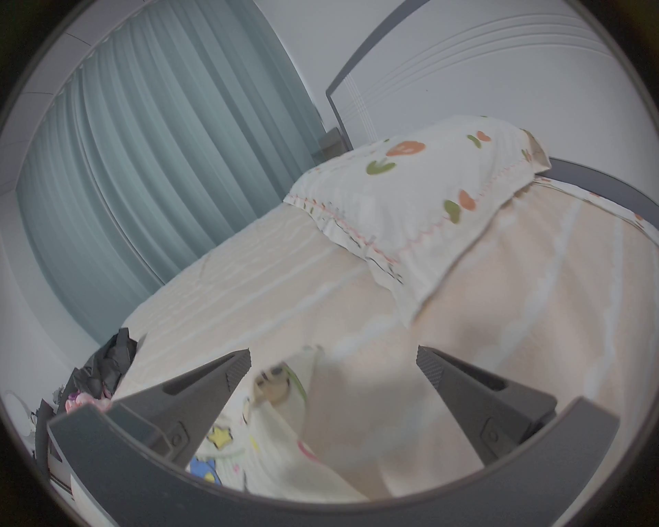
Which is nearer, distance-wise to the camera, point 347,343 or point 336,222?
point 347,343

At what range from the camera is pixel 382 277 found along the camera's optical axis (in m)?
0.153

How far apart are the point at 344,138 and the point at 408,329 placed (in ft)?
3.421

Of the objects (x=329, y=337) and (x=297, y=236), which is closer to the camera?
(x=329, y=337)

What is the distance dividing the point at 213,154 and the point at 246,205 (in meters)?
0.410

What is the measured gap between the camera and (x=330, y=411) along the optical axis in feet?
0.317

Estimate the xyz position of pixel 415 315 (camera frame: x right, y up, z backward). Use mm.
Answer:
(67, -40, -126)

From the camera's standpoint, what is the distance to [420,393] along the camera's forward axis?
84 mm

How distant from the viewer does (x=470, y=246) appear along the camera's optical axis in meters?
0.151

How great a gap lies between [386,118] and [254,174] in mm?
893

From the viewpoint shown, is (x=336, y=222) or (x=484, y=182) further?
(x=336, y=222)

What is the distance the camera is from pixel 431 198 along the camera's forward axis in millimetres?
139

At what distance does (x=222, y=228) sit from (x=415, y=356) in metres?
1.330

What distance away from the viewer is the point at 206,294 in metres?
0.368

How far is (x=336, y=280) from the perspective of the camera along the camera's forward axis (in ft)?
0.666

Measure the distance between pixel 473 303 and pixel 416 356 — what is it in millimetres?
61

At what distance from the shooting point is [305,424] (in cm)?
9.4

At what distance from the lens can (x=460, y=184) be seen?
0.142m

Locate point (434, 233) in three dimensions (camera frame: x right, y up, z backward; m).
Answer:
(0.084, 0.024, -0.129)

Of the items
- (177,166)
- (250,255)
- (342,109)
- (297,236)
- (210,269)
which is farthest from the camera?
(177,166)

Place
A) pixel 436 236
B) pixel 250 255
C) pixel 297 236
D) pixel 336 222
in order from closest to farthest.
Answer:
pixel 436 236 → pixel 336 222 → pixel 297 236 → pixel 250 255

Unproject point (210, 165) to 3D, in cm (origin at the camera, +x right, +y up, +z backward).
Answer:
(-76.4, 63.2, -92.7)
